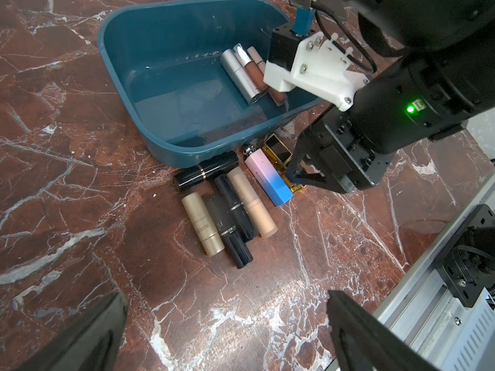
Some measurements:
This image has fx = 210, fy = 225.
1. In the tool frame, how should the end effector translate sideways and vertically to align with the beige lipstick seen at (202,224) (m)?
left by 0.023 metres and down by 0.045 metres
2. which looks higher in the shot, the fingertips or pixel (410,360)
the fingertips
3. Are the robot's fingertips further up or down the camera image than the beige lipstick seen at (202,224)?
down
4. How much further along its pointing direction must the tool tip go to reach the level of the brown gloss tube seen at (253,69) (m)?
around 0.274 metres
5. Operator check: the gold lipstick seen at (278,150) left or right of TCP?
right
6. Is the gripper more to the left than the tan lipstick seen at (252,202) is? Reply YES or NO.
YES
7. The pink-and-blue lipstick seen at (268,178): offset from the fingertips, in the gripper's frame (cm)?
right by 5.4 centimetres, down by 2.1 centimetres and forward by 16.7 centimetres
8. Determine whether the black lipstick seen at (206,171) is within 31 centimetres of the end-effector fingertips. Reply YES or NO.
YES
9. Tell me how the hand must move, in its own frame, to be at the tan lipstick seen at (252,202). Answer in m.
right by 0.032 metres, down by 0.039 metres and forward by 0.143 metres
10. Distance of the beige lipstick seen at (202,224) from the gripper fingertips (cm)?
around 12.3 centimetres
